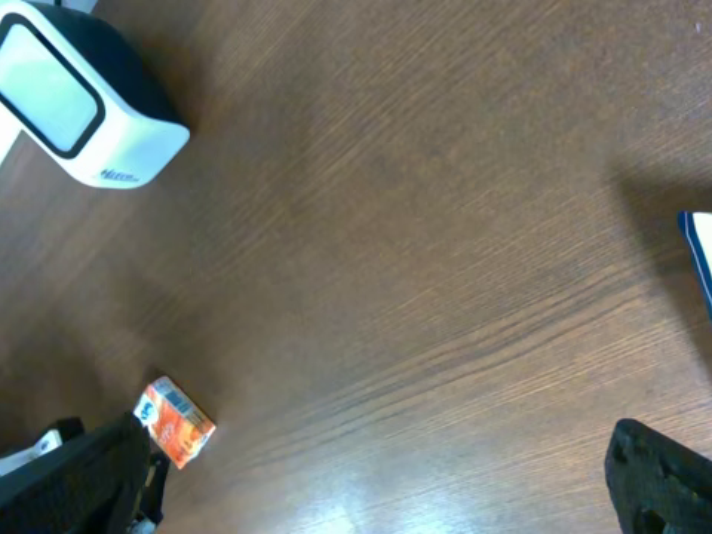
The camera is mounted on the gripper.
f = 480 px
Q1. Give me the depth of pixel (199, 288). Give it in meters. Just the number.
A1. 0.440

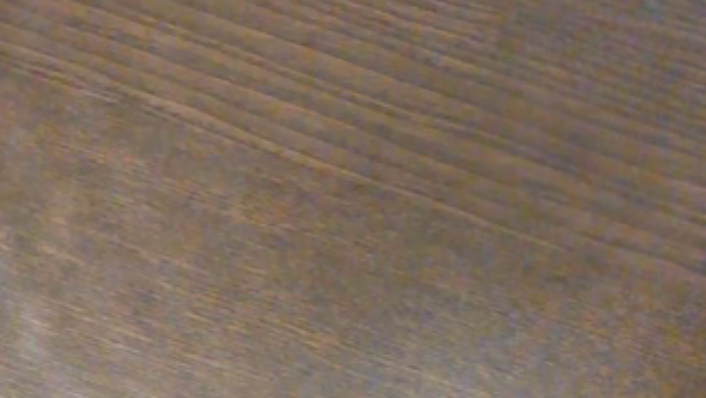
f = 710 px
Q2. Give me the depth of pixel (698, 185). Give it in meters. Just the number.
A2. 0.233

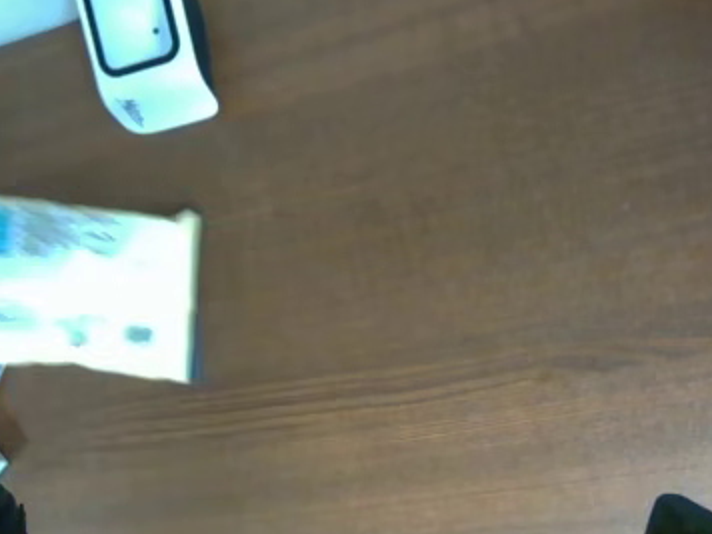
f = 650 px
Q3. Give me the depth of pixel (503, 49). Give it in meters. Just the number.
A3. 0.534

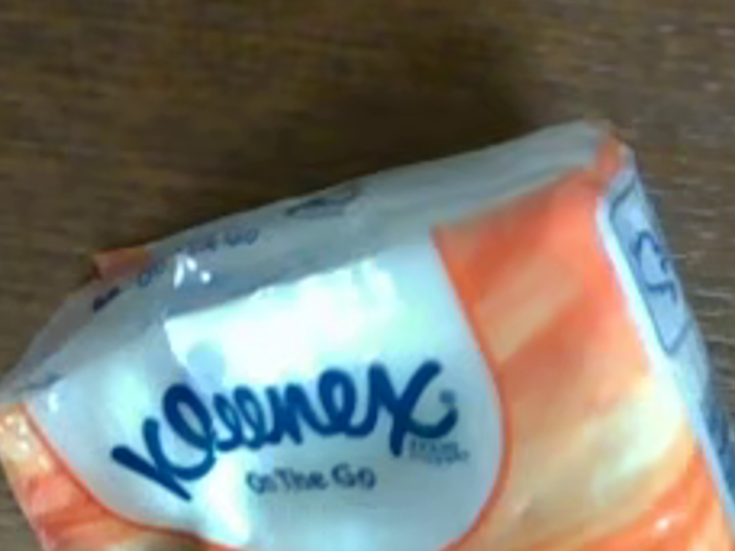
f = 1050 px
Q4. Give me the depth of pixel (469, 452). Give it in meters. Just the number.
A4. 0.083

